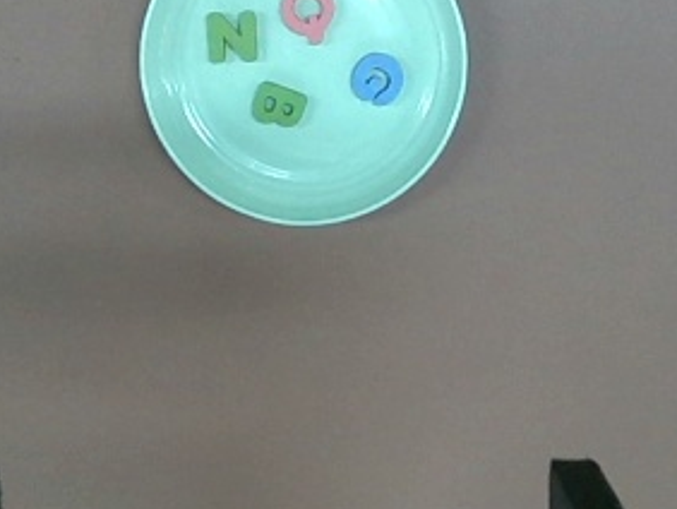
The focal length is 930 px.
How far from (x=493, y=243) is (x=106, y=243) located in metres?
0.25

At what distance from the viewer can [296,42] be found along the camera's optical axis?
57.0 centimetres

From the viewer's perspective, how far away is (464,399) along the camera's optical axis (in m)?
0.63

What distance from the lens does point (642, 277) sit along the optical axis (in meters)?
0.61

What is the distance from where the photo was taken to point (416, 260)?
0.61 meters

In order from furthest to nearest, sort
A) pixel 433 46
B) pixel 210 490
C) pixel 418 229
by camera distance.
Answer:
pixel 210 490
pixel 418 229
pixel 433 46

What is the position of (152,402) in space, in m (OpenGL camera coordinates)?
(-0.125, -0.098, -0.642)

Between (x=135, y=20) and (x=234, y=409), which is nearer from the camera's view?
(x=135, y=20)

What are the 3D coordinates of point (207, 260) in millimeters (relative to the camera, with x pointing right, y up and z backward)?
(-86, -3, -614)

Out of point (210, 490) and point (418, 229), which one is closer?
point (418, 229)

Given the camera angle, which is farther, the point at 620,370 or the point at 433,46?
the point at 620,370

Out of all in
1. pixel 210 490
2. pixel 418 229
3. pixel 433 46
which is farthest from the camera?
pixel 210 490

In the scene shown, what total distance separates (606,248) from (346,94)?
0.639 ft

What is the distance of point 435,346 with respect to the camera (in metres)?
0.62

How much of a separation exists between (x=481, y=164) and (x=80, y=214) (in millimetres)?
262

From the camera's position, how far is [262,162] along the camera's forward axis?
0.59 meters

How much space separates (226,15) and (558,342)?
11.86 inches

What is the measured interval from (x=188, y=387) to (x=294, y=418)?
0.07m

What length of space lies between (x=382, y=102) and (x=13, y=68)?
0.778 feet

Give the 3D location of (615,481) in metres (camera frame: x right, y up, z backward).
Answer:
(0.187, -0.151, -0.647)

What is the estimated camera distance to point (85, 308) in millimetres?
626

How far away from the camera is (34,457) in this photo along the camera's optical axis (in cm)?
65.6

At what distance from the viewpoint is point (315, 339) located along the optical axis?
62.6cm
